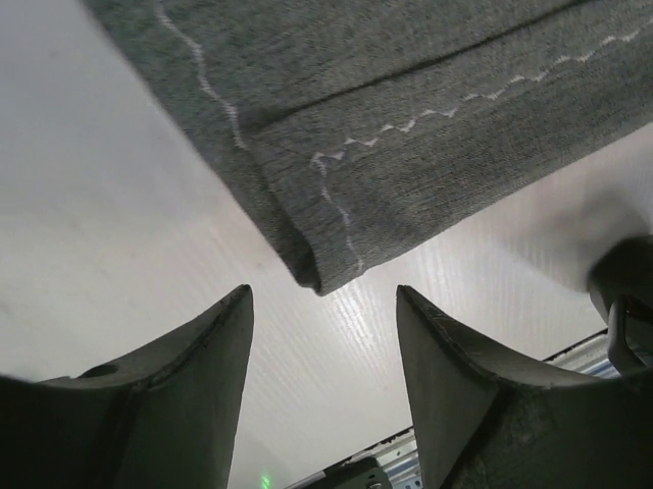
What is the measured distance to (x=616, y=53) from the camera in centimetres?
17.9

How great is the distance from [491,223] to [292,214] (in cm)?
11.6

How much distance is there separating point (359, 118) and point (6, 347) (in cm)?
18.2

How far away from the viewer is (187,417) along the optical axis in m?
0.080

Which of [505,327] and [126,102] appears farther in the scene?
[505,327]

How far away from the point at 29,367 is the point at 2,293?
0.150 ft

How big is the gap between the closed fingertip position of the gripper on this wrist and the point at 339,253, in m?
0.047

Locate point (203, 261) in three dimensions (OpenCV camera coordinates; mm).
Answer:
(-56, 7, 176)

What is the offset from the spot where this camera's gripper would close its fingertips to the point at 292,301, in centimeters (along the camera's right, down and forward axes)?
(-1.7, 1.1, 5.8)

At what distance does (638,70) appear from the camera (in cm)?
18.8

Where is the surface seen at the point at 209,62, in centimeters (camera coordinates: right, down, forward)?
(-4.0, -6.1, 13.2)

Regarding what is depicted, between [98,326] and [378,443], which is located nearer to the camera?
[98,326]

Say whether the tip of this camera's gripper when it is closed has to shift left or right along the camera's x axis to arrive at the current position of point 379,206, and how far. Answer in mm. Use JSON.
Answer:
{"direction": "right", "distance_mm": 26}

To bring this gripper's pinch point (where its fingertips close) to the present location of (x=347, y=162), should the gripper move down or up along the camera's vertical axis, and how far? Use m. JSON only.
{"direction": "up", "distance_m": 0.054}

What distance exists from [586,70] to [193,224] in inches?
7.41

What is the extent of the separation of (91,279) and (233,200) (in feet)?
0.225

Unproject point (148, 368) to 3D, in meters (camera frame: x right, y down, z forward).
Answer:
(-0.034, 0.023, 0.074)

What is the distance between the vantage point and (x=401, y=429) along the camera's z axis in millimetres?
331

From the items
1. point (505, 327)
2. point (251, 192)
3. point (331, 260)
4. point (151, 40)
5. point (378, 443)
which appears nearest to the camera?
point (151, 40)

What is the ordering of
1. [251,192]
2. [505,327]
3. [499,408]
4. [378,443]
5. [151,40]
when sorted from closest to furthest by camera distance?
[499,408]
[151,40]
[251,192]
[505,327]
[378,443]

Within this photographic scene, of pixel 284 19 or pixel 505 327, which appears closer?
pixel 284 19

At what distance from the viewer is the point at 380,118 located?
0.532ft

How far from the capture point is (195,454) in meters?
0.085

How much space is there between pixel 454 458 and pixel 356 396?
20.9 centimetres

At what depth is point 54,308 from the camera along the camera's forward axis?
0.551 ft

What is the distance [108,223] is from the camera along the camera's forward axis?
153 mm

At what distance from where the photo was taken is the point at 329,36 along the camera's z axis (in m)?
0.138
